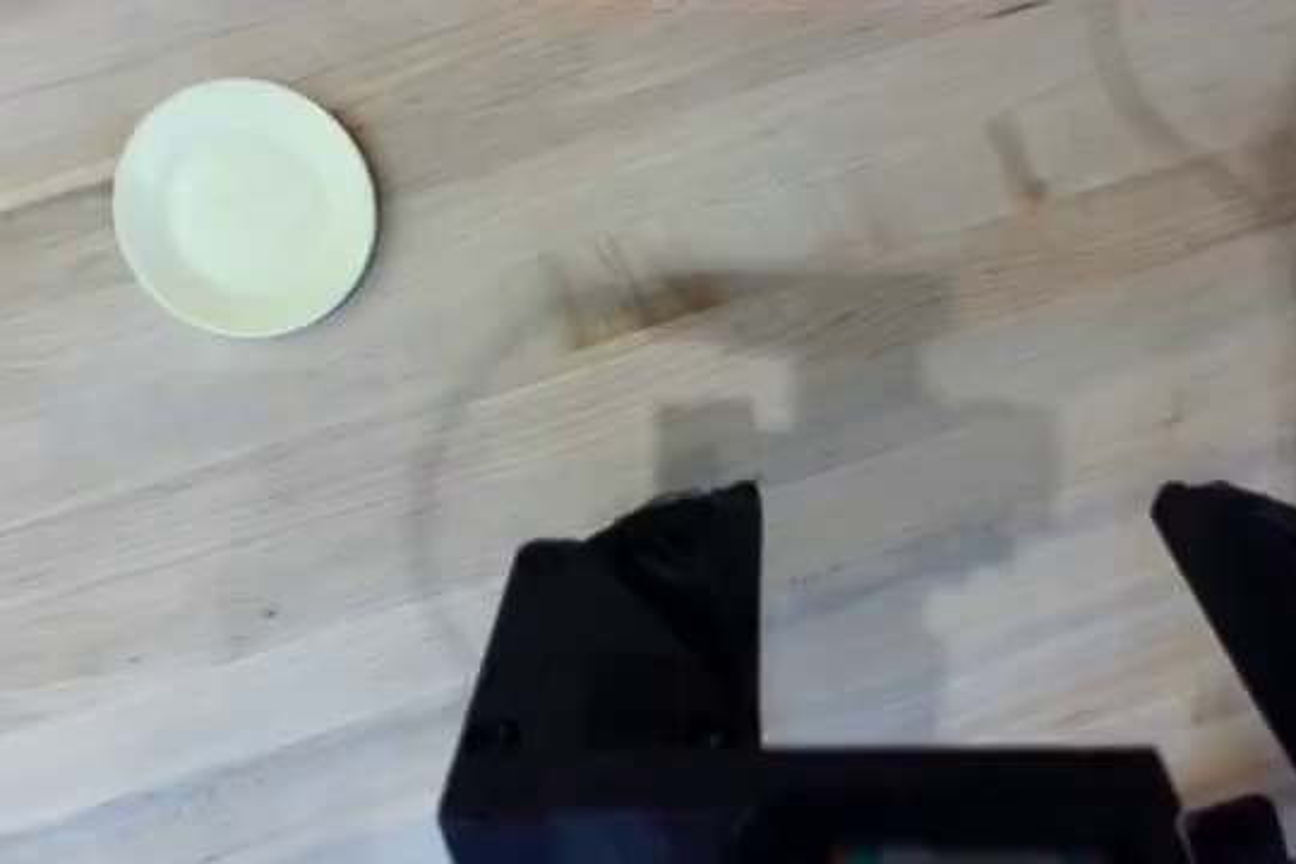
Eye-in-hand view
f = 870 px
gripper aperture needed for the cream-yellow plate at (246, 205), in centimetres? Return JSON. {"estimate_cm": 12.0}
